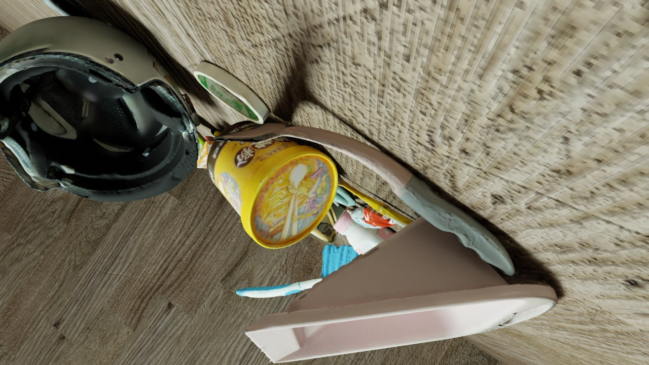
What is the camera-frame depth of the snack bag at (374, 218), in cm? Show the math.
Edge pixels: (347, 209), (394, 224)
Actual size across the view: about 6.6 cm
Size in the image = sqrt((394 - 347)^2 + (224 - 209)^2) = 49 px
Focal length: about 470 px
Depth = focal length * actual size / size in the image = 470 * 6.6 / 49 = 63.3 cm
